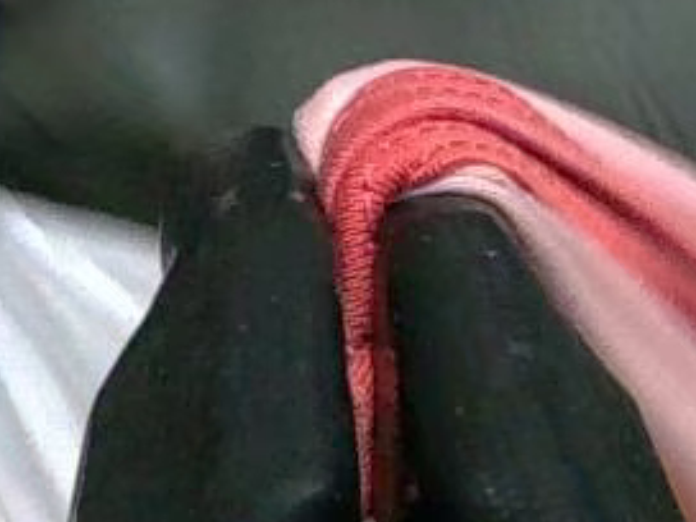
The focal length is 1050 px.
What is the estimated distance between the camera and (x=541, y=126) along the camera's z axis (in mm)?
95

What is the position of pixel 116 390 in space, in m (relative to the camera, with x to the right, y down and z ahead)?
(-0.015, 0.008, 0.069)

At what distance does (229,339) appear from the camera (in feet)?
0.220

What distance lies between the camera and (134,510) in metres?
0.061

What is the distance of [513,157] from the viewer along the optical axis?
93 mm

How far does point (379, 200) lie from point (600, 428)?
0.086 feet

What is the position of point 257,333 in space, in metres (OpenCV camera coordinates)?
(-0.006, 0.005, 0.067)

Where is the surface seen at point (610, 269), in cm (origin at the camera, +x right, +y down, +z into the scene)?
(2.4, 0.1, 9.9)

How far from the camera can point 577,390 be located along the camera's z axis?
2.64 inches

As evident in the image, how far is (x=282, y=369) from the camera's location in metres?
0.065

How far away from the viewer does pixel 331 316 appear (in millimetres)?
70

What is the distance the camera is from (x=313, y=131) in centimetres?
8.7

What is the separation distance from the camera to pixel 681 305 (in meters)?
0.103

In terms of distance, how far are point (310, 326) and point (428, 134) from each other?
0.026m
